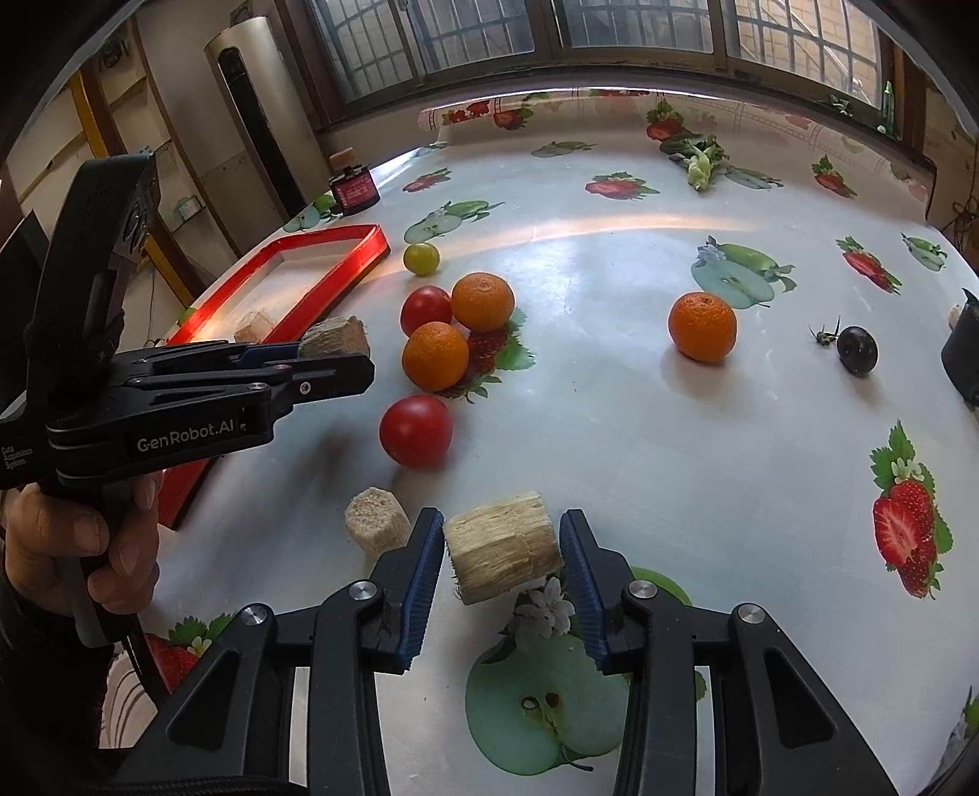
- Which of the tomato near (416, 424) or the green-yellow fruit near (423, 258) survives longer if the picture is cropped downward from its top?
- the tomato
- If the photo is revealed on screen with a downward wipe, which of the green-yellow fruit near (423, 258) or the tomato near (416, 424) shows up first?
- the green-yellow fruit
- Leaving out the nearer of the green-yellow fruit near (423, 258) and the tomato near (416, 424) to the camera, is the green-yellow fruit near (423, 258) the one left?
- yes
